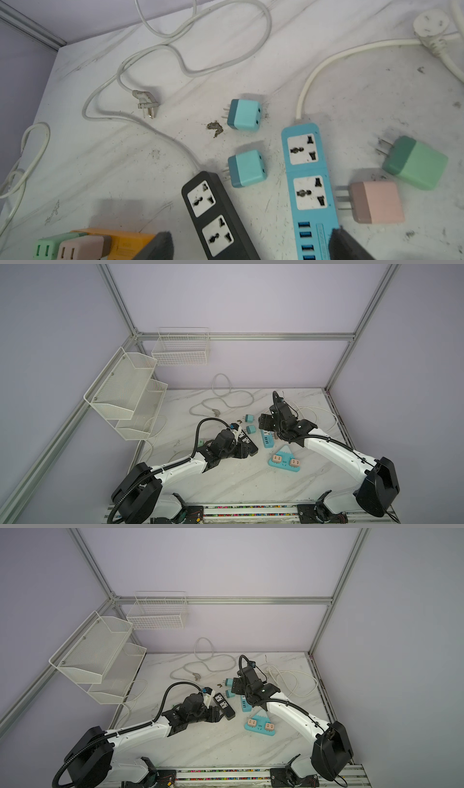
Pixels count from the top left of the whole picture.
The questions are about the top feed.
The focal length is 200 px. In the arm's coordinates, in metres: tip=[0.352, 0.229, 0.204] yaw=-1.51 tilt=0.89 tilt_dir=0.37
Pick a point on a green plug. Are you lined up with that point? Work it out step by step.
Green plug: pixel (45, 250)
Spot straight below the gripper: (293, 219)
Gap right in the image ≈ -0.333 m
Gap up in the image ≈ -0.036 m
Image right, in the arm's axes = (cos(yaw), sin(yaw)) = (cos(-1.51), sin(-1.51)) = (0.061, -0.998)
Image up, in the arm's axes = (-sin(yaw), cos(yaw)) = (0.998, 0.061)
Move = gap right × image right + gap up × image up = -0.333 × (0.061, -0.998) + (-0.036) × (0.998, 0.061) = (-0.056, 0.330) m
Target = tip + move = (0.352, 0.229) + (-0.056, 0.330) = (0.296, 0.559) m
Length of the move = √((-0.056)² + 0.330²) = 0.335 m
Lined up (within 0.02 m)? 0.335 ≥ 0.02, so no
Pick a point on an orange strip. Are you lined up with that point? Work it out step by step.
Orange strip: pixel (121, 247)
Spot straight below the gripper: (293, 219)
Gap right in the image ≈ -0.251 m
Gap up in the image ≈ -0.036 m
Image right, in the arm's axes = (cos(yaw), sin(yaw)) = (cos(-1.51), sin(-1.51)) = (0.061, -0.998)
Image up, in the arm's axes = (-sin(yaw), cos(yaw)) = (0.998, 0.061)
Move = gap right × image right + gap up × image up = -0.251 × (0.061, -0.998) + (-0.036) × (0.998, 0.061) = (-0.051, 0.248) m
Target = tip + move = (0.352, 0.229) + (-0.051, 0.248) = (0.301, 0.477) m
Length of the move = √((-0.051)² + 0.248²) = 0.253 m
Lined up (within 0.02 m)? 0.253 ≥ 0.02, so no
